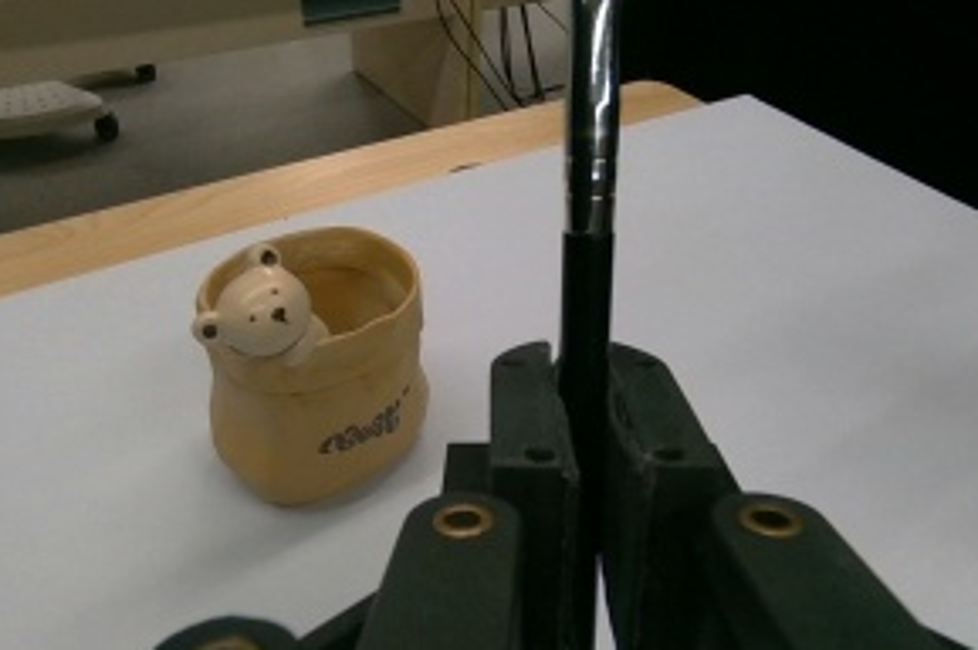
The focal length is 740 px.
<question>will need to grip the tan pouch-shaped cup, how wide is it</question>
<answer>7.1 cm.</answer>
